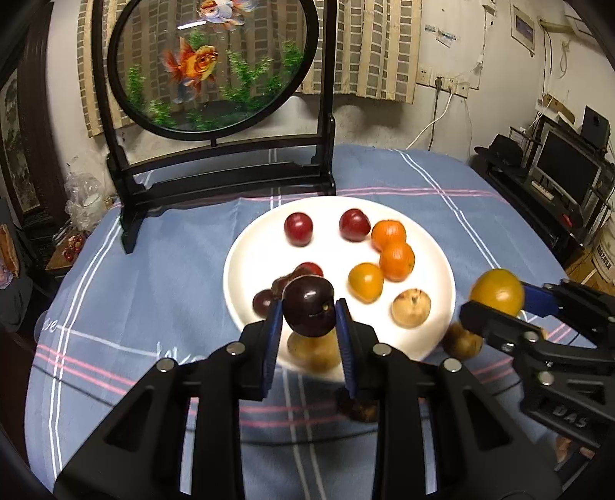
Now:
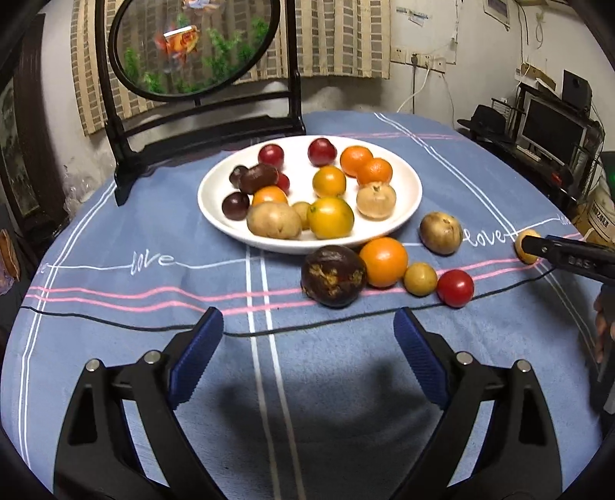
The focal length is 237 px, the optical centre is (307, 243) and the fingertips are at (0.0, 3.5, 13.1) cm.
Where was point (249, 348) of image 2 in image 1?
[292, 457]
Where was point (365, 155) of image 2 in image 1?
[399, 232]
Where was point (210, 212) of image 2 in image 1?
[237, 310]
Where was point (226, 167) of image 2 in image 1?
[249, 239]
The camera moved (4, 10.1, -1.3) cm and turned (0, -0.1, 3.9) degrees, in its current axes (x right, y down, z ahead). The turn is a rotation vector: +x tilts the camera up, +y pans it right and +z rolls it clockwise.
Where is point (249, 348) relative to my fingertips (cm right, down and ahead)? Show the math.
In image 1: (292, 457)
Lens distortion: too large to triangulate
Depth by eye ≈ 14.8 cm
Right of the camera ≈ -4.0 cm
Down from the camera ≈ 7.2 cm
Offset = (right, down, depth) − fingertips = (-4.0, 7.2, 14.8) − (0.0, 3.5, 13.1) = (-4.0, 3.7, 1.7) cm
Between the fingers? no
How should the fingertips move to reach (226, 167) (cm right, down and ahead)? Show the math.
In image 1: (249, 239)
Lens distortion: too large to triangulate
Depth by eye ≈ 29.8 cm
Right of the camera ≈ -11.0 cm
Down from the camera ≈ -10.4 cm
Offset = (right, down, depth) − fingertips = (-11.0, -10.4, 29.8) − (0.0, 3.5, 13.1) = (-11.0, -13.9, 16.7) cm
Between the fingers? no
